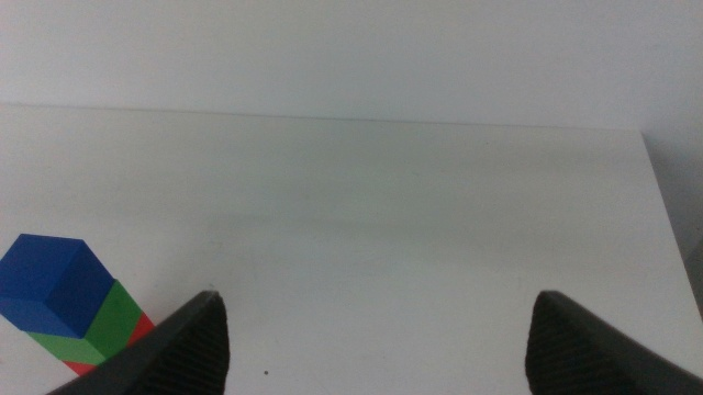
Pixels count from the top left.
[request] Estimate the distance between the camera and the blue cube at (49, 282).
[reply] That's 323 millimetres.
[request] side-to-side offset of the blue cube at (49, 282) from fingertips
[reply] It comes to 203 millimetres left.
